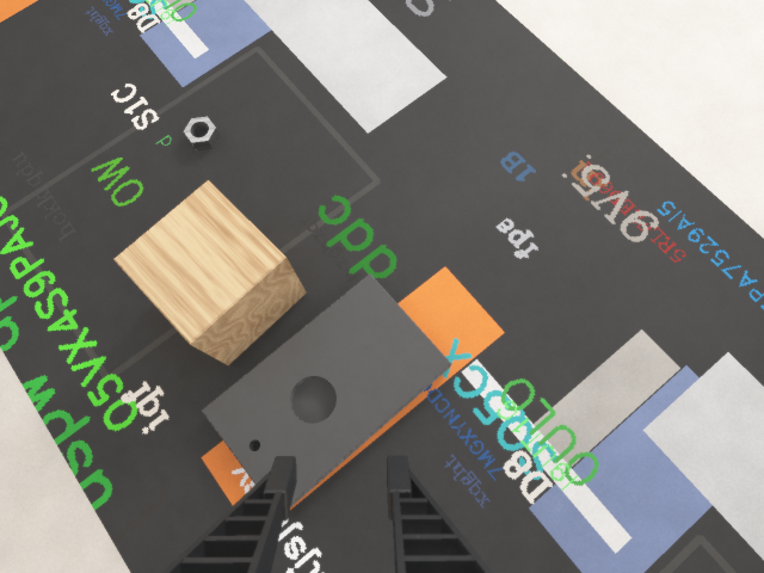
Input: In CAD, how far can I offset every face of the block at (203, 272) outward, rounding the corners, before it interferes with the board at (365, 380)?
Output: approx. 0.010 m
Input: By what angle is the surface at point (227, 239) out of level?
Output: approx. 0°
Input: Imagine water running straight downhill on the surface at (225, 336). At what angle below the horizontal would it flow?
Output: approx. 90°
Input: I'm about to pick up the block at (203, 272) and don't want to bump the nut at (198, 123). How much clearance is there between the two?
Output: approx. 0.043 m
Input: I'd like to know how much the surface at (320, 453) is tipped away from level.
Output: approx. 0°
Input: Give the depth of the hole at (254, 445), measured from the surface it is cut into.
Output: approx. 0.006 m
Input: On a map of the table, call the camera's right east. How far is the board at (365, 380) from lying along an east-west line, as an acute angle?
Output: approx. 40°
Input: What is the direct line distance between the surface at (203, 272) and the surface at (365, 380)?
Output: approx. 0.071 m
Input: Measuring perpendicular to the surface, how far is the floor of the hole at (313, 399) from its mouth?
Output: approx. 0.006 m
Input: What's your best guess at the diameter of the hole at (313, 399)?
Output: approx. 0.018 m
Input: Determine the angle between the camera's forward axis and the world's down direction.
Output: approx. 18°
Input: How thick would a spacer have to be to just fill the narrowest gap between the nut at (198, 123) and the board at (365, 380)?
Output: approx. 0.097 m
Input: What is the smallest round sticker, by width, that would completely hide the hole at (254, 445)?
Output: approx. 0.004 m
